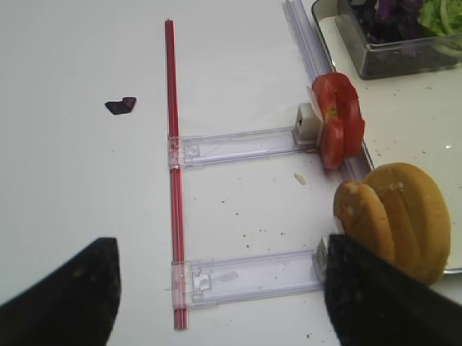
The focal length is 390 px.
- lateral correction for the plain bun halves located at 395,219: right
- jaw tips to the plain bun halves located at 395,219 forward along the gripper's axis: 13.9 cm
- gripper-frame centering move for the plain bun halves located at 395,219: right by 12.2 cm and down by 6.0 cm
